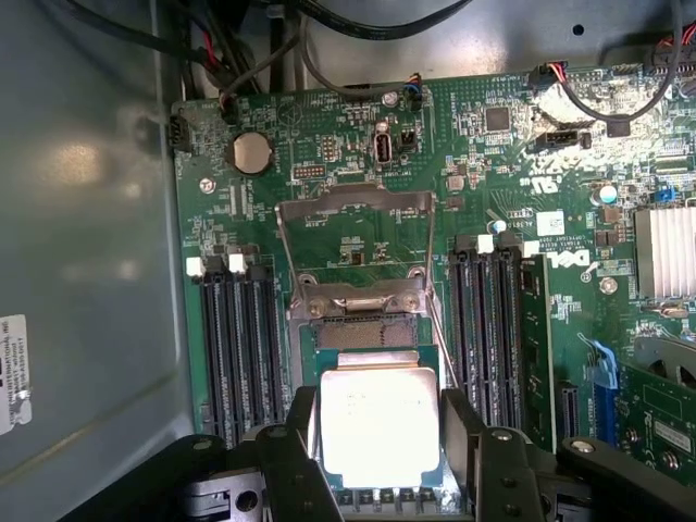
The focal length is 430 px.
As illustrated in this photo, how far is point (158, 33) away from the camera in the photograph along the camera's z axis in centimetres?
21.0

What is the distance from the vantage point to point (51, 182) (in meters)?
0.132

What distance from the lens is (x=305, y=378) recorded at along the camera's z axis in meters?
0.216

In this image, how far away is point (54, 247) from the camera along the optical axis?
0.132m

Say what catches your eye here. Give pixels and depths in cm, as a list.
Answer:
- cpu [381, 427]: 14.0 cm
- green motherboard [489, 175]: 21.0 cm
- black socket [364, 332]: 20.9 cm

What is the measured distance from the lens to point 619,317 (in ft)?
0.688

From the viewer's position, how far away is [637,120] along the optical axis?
20.7cm

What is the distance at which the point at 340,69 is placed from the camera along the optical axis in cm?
22.6

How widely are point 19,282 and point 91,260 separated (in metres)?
0.034

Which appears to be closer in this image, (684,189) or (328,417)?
(328,417)

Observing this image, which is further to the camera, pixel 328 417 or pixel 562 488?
pixel 328 417

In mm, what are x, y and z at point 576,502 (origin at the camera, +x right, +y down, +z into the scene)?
(50, 51, 92)

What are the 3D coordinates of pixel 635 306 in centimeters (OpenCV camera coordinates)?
(14.2, 2.0, 20.9)

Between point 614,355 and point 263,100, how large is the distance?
21.6 centimetres

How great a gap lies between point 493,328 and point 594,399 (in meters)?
0.064

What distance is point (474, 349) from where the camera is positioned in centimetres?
21.0

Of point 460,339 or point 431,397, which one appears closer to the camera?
point 431,397

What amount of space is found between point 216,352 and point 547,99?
20.6cm
